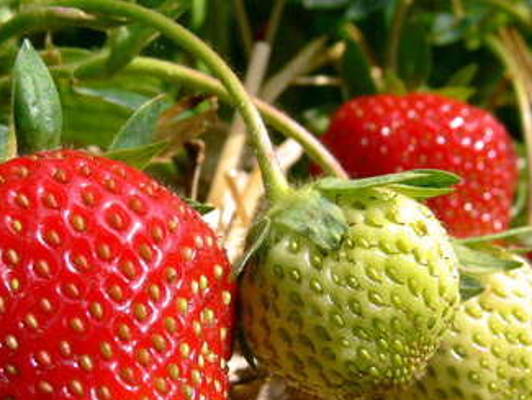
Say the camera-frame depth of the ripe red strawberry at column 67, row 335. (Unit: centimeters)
13.6 centimeters
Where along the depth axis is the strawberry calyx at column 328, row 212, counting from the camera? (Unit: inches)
5.9 inches
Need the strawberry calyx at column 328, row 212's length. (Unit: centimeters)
2.4 centimeters
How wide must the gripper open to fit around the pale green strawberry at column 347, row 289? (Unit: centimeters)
2.4 centimeters
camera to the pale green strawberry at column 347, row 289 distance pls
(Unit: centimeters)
14.6 centimeters
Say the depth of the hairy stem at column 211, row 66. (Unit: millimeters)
163 millimeters
